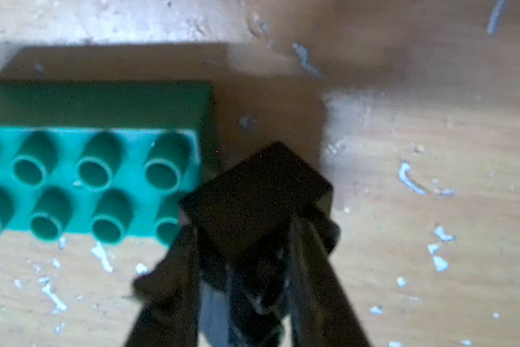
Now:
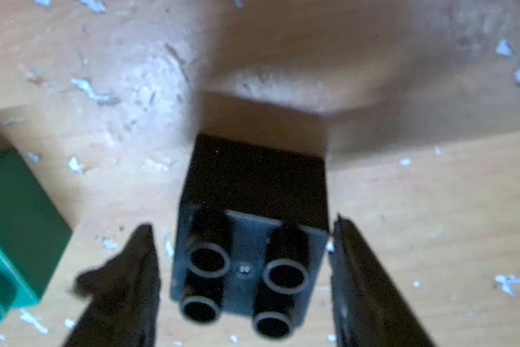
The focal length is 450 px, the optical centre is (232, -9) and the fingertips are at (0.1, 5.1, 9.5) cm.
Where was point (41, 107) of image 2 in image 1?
[246, 58]
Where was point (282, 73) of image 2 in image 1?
[490, 101]
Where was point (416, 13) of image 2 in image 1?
out of view
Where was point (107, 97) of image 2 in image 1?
[317, 70]
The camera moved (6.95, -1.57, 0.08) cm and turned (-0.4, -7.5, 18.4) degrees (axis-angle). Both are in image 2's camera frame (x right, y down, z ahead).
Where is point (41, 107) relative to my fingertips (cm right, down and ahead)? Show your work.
Same point in image 1: (246, 58)
Lens distortion: small
Corrected for the turn = (246, 58) rotated by (0.4, 7.5, -18.4) degrees = (325, 38)
Parallax in x = 325 - 41 = 284 px
Pixels from centre = 325 - 232 = 93 px
Depth = (focal length * move right - pixels from centre * move ahead) / parallax = (450 * 6.95 - 93 * 0.08) / 284 = (3127.5 - 7.44) / 284 = 3120.06 / 284 = 11.0 cm
Right of the camera = (x - centre x) * depth / focal length = (41 - 232) * 11.0 / 450 = -4.7 cm
Down from the camera = (y - centre y) * depth / focal length = (107 - (-9)) * 11.0 / 450 = 2.8 cm
Offset = (right, down, depth) - fingertips = (-4.7, 2.8, 11.0) - (0.1, 5.1, 9.5) = (-4.8, -2.3, 1.5) cm
Between the fingers? no
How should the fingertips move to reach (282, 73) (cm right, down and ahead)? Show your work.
Same point in image 1: (490, 101)
Lens distortion: small
Corrected for the turn = (490, 101) rotated by (0.4, 7.5, -18.4) degrees = (598, 3)
Parallax in x = 598 - 282 = 316 px
Pixels from centre = 598 - 232 = 366 px
Depth = (focal length * move right - pixels from centre * move ahead) / parallax = (450 * 6.95 - 366 * 0.08) / 316 = (3127.5 - 29.28) / 316 = 3098.22 / 316 = 9.8 cm
Right of the camera = (x - centre x) * depth / focal length = (282 - 232) * 9.8 / 450 = 1.1 cm
Down from the camera = (y - centre y) * depth / focal length = (73 - (-9)) * 9.8 / 450 = 1.8 cm
Offset = (right, down, depth) - fingertips = (1.1, 1.8, 9.8) - (0.1, 5.1, 9.5) = (1.0, -3.3, 0.3) cm
Between the fingers? no
